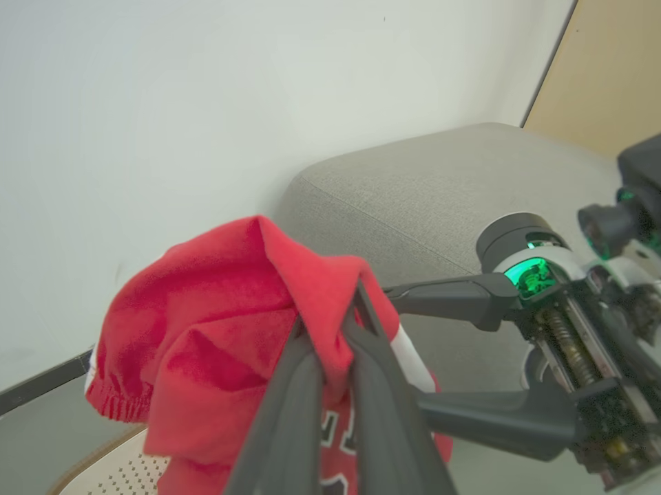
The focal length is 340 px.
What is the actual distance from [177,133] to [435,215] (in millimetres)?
410

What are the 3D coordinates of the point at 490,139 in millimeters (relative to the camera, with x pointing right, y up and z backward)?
(447, 303, -924)

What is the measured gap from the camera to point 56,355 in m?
0.56

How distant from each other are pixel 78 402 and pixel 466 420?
68.2cm

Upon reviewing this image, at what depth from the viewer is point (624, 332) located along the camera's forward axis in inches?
4.18

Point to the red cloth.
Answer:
[212,330]

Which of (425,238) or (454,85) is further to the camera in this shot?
(454,85)

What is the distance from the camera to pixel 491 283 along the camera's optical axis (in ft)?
0.48

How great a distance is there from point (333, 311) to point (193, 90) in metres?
0.52

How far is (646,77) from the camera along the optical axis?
4.328 ft

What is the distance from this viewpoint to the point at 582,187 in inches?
27.16

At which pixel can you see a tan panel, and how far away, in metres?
(659, 55), 1.263 metres

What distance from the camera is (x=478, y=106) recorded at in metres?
1.20

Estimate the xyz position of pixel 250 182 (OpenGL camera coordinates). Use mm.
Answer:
(-153, 125, -656)

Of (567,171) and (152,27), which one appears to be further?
(567,171)

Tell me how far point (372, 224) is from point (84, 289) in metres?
0.46

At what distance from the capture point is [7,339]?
0.49 metres

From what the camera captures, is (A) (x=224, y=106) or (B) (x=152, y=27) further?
(A) (x=224, y=106)

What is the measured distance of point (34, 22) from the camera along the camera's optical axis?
1.104 ft
